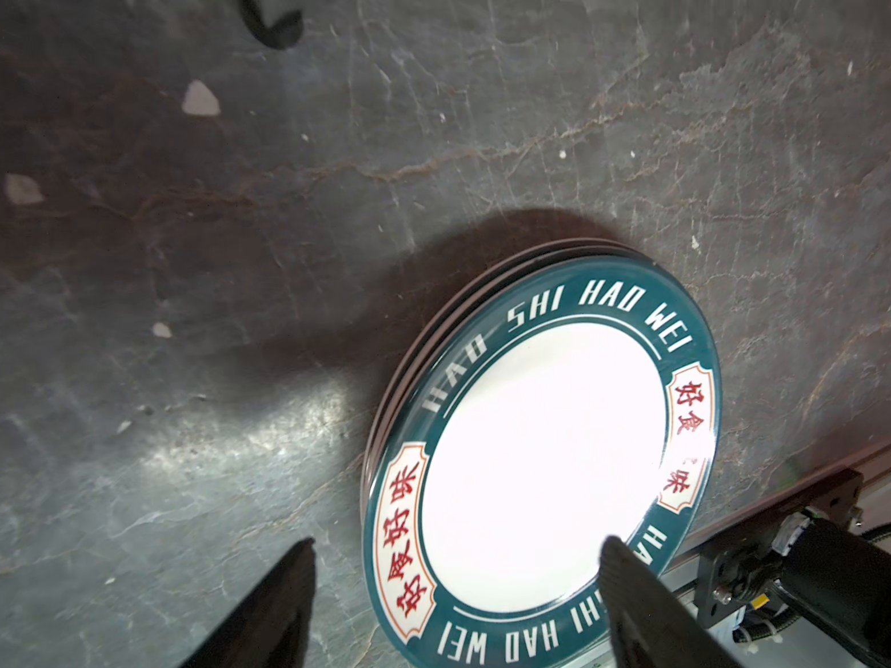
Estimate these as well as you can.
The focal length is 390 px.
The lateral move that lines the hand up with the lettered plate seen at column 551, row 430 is four centimetres right.
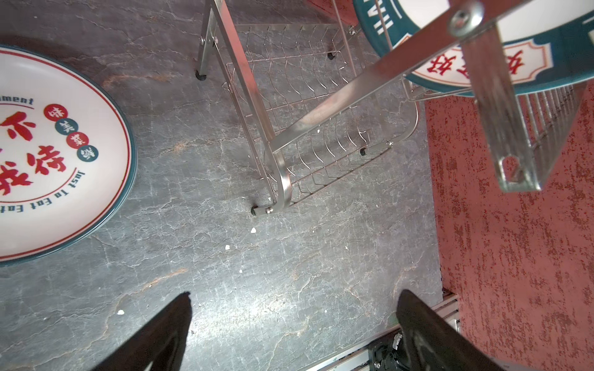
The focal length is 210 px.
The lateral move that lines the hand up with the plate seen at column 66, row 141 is twenty-five centimetres left.
